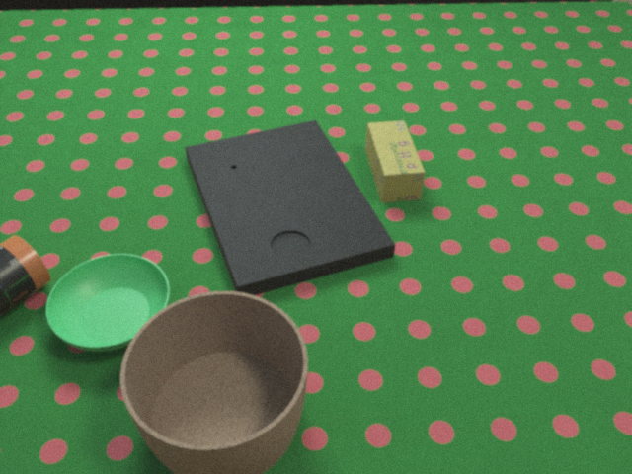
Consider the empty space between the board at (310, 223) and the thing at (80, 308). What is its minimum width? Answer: 5.5 centimeters.
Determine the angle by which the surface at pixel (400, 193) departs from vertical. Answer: 0 degrees.
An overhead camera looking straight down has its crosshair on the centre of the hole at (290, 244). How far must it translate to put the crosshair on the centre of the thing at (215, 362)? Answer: 17.0 centimeters.
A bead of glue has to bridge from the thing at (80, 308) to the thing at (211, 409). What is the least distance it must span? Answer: 2.9 centimeters.
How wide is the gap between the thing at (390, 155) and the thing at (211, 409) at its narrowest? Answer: 21.4 centimeters.
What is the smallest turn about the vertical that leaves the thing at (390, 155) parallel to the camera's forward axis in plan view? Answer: 8 degrees.
